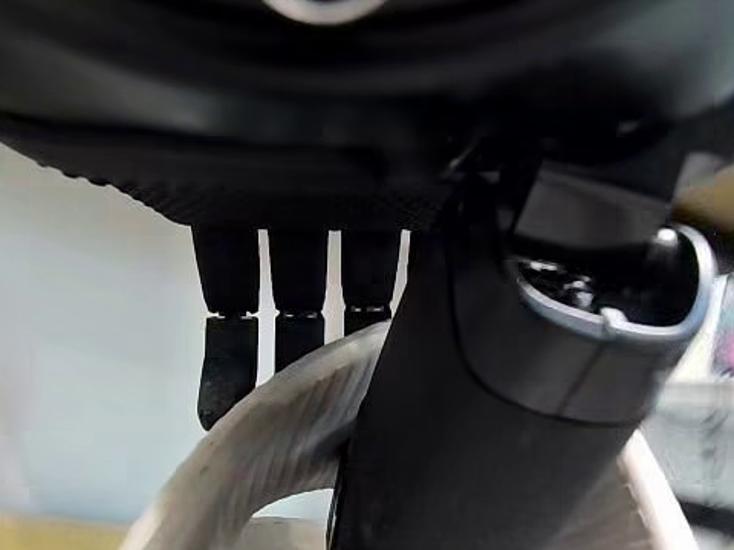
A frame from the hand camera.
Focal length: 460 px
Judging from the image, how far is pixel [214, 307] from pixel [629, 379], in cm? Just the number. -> 10.9
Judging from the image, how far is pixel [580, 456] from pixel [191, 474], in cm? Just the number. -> 6.2
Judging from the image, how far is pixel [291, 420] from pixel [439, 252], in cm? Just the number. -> 4.6
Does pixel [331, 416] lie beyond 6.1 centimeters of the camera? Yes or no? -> yes
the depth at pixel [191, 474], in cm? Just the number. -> 7.6
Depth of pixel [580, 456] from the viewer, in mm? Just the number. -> 61
